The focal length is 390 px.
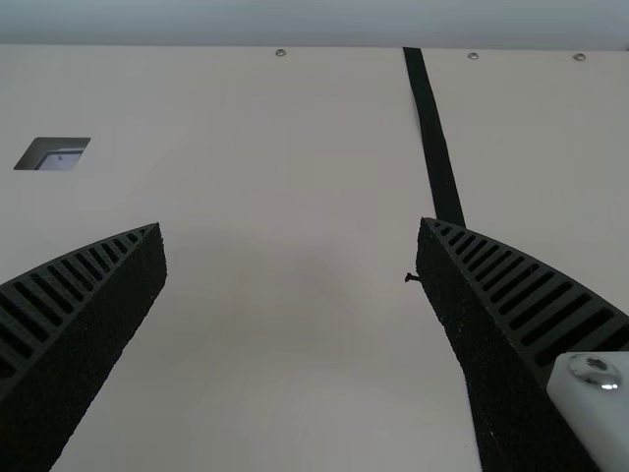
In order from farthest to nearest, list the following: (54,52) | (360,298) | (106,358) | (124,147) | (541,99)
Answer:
(54,52) → (541,99) → (124,147) → (360,298) → (106,358)

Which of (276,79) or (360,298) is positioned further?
(276,79)

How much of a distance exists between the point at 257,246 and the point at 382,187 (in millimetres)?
132

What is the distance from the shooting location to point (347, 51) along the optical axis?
521 millimetres

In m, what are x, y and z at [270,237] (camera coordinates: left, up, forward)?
(0.038, -0.002, 0.333)

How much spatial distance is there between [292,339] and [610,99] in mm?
467

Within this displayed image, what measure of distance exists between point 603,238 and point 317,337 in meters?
0.26

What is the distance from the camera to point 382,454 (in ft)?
0.77

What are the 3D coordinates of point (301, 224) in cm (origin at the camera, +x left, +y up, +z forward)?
(1.2, 1.0, 34.1)

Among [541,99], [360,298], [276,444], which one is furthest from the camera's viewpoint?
[541,99]

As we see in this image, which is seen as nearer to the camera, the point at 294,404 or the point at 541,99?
the point at 294,404

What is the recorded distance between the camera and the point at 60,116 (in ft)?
1.44

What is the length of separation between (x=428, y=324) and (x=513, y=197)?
0.16 meters

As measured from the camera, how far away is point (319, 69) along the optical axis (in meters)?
0.49

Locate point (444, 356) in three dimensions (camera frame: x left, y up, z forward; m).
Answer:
(-0.091, -0.085, 0.269)

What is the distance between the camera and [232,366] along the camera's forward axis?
0.874ft

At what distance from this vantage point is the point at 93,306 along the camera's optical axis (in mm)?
84

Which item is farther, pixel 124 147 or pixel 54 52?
pixel 54 52

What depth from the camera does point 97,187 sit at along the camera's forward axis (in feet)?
1.22

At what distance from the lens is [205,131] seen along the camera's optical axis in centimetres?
42.0

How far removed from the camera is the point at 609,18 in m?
0.52

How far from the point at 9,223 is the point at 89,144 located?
11.4cm

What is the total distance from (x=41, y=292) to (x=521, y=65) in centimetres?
57.6
